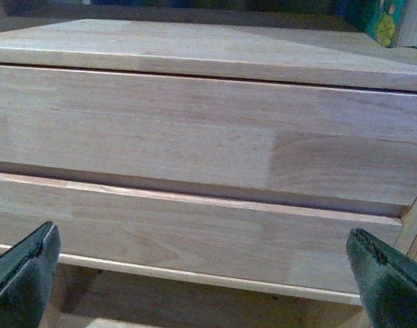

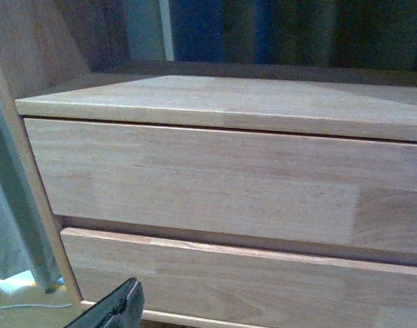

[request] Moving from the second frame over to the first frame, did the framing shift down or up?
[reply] down
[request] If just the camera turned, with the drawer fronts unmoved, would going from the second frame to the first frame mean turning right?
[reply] yes
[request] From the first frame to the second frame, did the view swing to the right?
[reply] no
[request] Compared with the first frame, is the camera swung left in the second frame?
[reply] yes
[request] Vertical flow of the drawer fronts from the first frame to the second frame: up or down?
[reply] down
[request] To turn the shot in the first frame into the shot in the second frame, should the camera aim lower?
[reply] no
